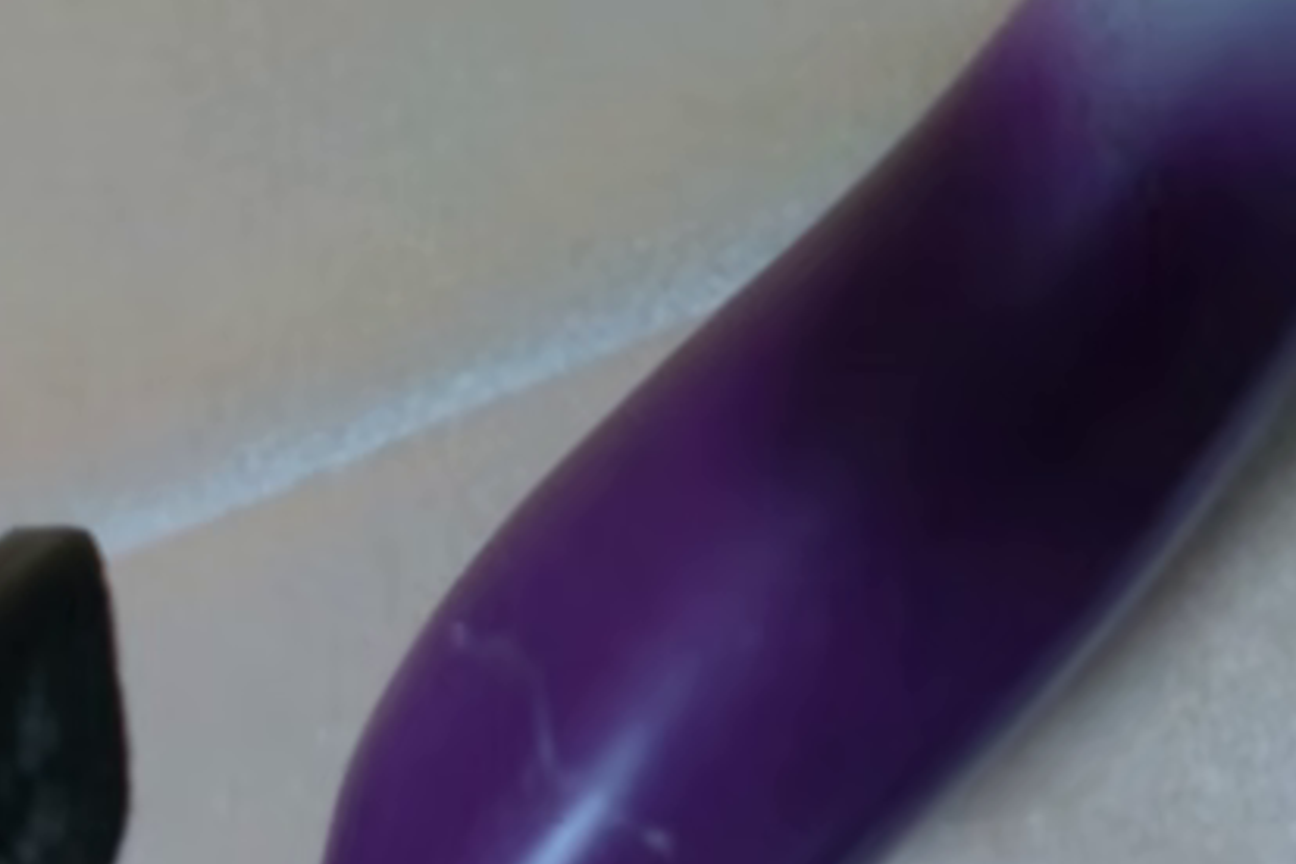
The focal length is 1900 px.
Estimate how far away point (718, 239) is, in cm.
21.3
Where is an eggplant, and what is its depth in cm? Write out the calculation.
Position in the image: (1015, 330)
Edges: (905, 135), (1258, 416)
Apparent span = √((1258 - 905)² + (416 - 135)²) = 451 px
Physical span ≈ 4.0 cm
Depth = focal length × physical span / apparent span = 1900 × 4.0 / 451 = 16.9 cm
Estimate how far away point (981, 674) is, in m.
0.164
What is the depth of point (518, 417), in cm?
22.2
